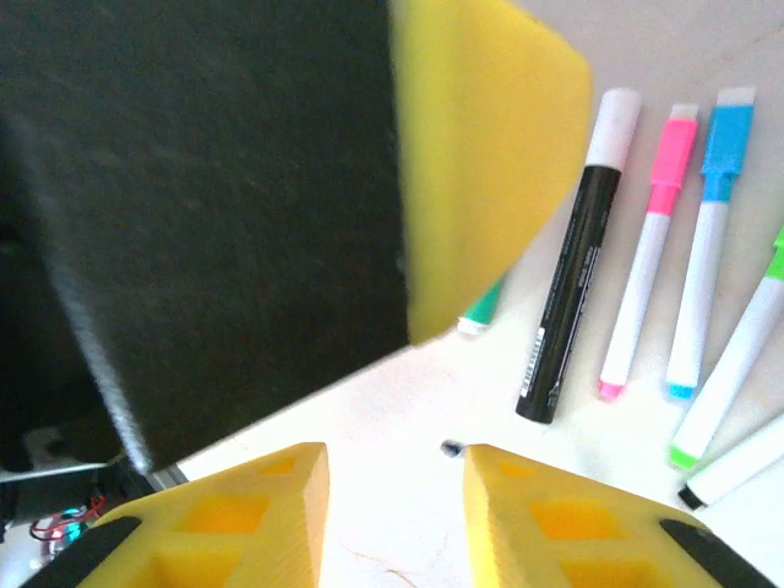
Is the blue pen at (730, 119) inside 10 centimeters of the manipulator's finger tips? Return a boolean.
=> false
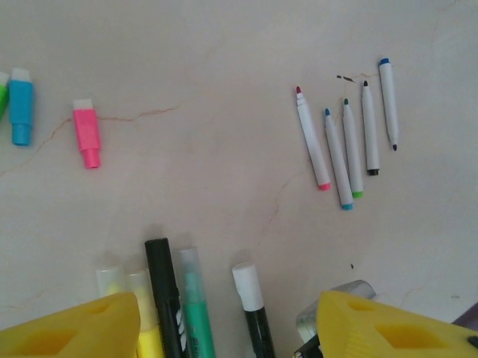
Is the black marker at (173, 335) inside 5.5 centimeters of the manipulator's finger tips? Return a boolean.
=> false
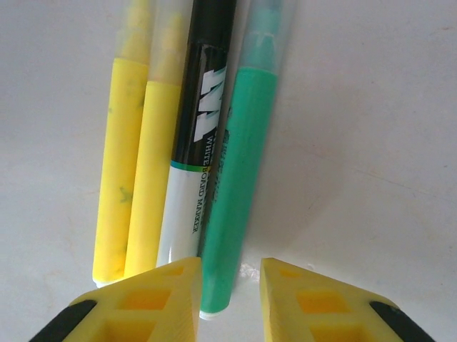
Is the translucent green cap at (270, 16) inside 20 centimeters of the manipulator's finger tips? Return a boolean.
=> true
